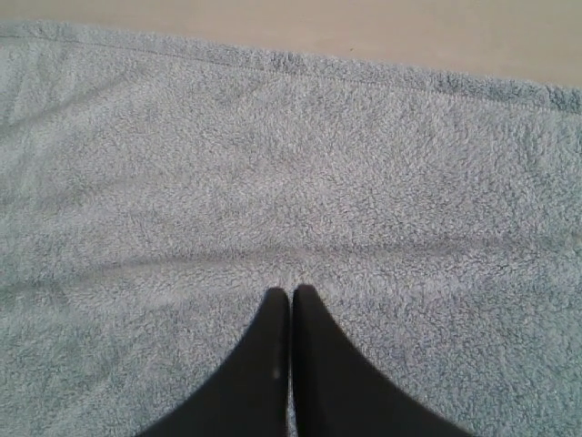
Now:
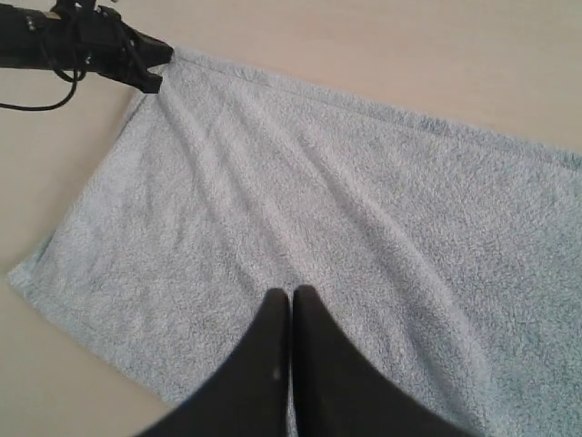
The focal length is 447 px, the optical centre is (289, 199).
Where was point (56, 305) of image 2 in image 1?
out of view
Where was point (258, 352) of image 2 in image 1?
on the gripper
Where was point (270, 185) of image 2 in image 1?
[92, 173]
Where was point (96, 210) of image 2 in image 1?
out of view
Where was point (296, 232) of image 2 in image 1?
[130, 231]
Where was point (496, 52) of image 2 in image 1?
out of view
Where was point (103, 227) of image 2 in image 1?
out of view
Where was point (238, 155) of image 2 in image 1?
[47, 140]
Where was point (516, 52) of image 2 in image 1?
out of view
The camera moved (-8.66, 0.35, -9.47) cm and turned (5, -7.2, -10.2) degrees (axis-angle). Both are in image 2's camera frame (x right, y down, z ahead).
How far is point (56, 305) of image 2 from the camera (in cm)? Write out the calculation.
Same point in image 1: out of view, so can't triangulate
Depth ≈ 46.9 cm
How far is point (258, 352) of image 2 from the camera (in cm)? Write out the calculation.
Same point in image 1: it moves with the camera, so can't triangulate
Depth ≈ 8.3 cm
